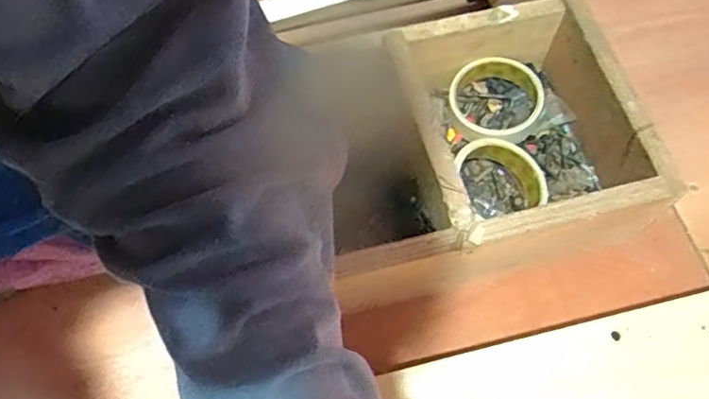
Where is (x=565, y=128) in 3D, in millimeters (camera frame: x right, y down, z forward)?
(203, -68, 587)

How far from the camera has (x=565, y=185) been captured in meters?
0.56

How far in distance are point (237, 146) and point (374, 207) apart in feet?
1.07

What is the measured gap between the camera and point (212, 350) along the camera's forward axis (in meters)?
0.22

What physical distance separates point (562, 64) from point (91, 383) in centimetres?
51.7

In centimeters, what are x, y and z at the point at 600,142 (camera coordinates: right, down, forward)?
(22.5, -5.2, 55.9)

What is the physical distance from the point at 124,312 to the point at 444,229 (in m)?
0.29

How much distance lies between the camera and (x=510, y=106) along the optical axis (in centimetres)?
60.8

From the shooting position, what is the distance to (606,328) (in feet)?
1.65

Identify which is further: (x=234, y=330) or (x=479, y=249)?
(x=479, y=249)

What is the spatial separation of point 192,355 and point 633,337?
1.317 feet

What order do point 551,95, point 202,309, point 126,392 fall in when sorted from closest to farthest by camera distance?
point 202,309, point 126,392, point 551,95

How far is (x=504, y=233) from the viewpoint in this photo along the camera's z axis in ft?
1.51

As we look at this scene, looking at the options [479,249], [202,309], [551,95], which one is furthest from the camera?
[551,95]

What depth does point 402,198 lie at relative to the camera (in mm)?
534

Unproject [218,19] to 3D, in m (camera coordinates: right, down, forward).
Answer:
(-0.047, -0.062, 0.212)

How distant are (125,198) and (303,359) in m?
0.09

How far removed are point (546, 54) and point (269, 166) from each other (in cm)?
45.7

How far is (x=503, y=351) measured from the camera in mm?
496

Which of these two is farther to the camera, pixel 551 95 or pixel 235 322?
pixel 551 95

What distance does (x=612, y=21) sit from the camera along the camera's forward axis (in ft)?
2.27

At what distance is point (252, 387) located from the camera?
22.0 centimetres
